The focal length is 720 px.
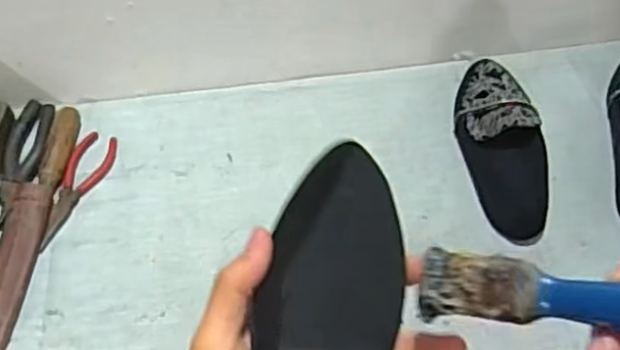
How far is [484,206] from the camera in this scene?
771 mm

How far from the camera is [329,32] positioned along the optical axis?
32.16 inches

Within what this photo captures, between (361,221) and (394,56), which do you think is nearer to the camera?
(361,221)

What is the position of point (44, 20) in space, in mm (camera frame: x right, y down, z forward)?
(-290, -169, 770)

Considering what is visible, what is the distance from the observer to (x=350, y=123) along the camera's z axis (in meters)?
0.835

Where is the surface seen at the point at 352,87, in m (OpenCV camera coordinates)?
(0.051, -0.105, 0.863)

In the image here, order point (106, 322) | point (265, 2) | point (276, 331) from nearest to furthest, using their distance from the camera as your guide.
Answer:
1. point (276, 331)
2. point (106, 322)
3. point (265, 2)

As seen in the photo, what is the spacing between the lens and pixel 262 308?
1.090 feet

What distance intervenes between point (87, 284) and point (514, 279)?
520mm

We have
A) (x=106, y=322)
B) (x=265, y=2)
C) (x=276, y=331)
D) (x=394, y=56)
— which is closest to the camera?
(x=276, y=331)

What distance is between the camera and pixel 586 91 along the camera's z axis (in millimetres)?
859

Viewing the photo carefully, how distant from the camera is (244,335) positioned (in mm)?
326

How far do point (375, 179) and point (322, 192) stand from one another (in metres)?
0.027

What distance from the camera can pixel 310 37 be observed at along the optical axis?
0.819 meters

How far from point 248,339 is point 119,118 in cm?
56.8

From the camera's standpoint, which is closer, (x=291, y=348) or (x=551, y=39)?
(x=291, y=348)

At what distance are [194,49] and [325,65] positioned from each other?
0.156 meters

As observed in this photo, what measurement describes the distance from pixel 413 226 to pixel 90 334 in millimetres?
338

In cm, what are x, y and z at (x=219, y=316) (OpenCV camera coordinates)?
(-4.0, 6.3, 32.1)

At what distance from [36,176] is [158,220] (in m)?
0.141

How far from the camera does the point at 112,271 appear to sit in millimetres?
725

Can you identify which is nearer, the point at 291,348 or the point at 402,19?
the point at 291,348

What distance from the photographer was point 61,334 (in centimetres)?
68.1
